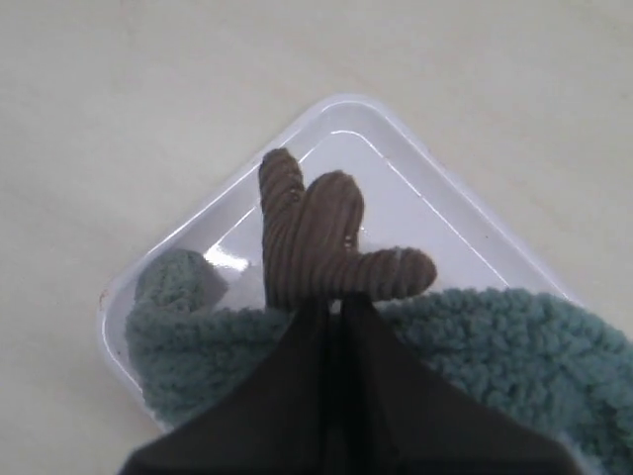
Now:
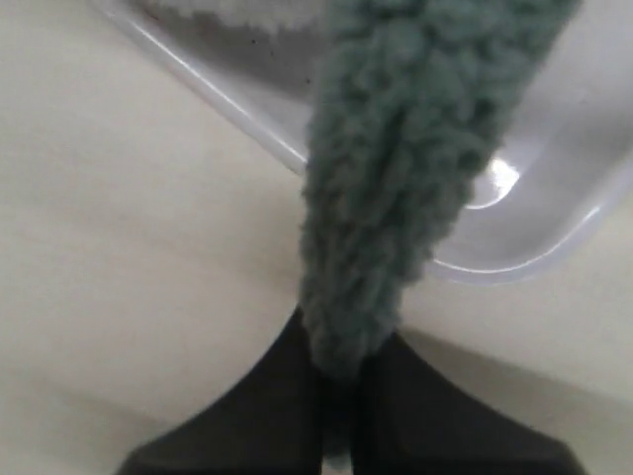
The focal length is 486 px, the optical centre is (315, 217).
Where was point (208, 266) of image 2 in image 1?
out of view
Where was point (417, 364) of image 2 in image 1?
on the gripper
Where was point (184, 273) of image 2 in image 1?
out of view
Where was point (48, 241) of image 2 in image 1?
out of view
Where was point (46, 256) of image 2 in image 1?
out of view
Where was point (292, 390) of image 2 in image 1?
on the gripper
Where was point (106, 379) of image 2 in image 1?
out of view
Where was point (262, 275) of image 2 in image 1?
out of view
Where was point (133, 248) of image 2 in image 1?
out of view
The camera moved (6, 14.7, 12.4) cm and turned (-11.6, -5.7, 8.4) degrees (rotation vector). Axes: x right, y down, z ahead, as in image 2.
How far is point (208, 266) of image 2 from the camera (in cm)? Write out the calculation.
Match in image 1: out of view, so can't triangulate
Depth by eye ≈ 14.6 cm
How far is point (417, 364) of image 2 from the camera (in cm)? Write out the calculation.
Match in image 1: it moves with the camera, so can't triangulate
Depth by eye ≈ 8.2 cm
